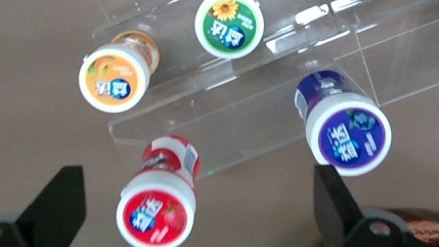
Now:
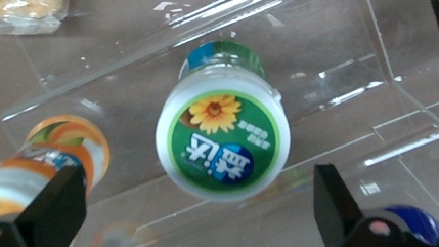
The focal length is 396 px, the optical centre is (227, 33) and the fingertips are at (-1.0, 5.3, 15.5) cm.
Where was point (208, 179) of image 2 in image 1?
[221, 46]
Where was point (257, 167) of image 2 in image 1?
[246, 39]
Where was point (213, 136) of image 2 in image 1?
[224, 22]
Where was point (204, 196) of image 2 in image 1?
[218, 54]
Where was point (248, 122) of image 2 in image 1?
[242, 15]
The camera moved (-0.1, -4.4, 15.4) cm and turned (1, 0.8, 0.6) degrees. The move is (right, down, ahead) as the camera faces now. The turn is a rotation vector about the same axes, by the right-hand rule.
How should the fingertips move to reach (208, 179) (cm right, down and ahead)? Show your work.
Same point in image 1: (221, 46)
Lens distortion: small
Corrected for the turn = (221, 46) rotated by (-1, -0.8, -0.6) degrees = (216, 53)
Shift in y = 53 - 179 = -126 px
Pixels from centre = 53 - 33 = 20 px
Depth = (focal length * move down - pixels from centre * move ahead) / shift = (396 * (-4.4) - 20 * 15.4) / (-126) = (-1742.4 - 308) / (-126) = -2050.4 / (-126) = 16.3 cm
Right of the camera = (x - centre x) * depth / focal length = (208 - 227) * 16.3 / 396 = -0.8 cm
Down from the camera = (y - centre y) * depth / focal length = (179 - 33) * 16.3 / 396 = 6.0 cm
Offset = (right, down, depth) - fingertips = (-0.8, 6.0, 16.3) - (-1.0, 5.3, 15.5) = (0.2, 0.7, 0.8) cm
Is that point where the fingertips would close? maybe
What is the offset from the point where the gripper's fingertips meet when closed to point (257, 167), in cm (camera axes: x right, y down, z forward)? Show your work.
Same point in image 1: (246, 39)
Lens distortion: small
Corrected for the turn = (246, 39) rotated by (-1, -0.8, -0.6) degrees = (241, 46)
Shift in y = 46 - 167 = -121 px
Pixels from centre = 46 - 33 = 13 px
Depth = (focal length * move down - pixels from centre * move ahead) / shift = (396 * (-4.4) - 13 * 15.4) / (-121) = (-1742.4 - 200.2) / (-121) = -1942.6 / (-121) = 16.1 cm
Right of the camera = (x - centre x) * depth / focal length = (257 - 227) * 16.1 / 396 = 1.2 cm
Down from the camera = (y - centre y) * depth / focal length = (167 - 33) * 16.1 / 396 = 5.4 cm
Offset = (right, down, depth) - fingertips = (1.2, 5.4, 16.1) - (-1.0, 5.3, 15.5) = (2.2, 0.1, 0.6) cm
Is that point where the fingertips would close? maybe
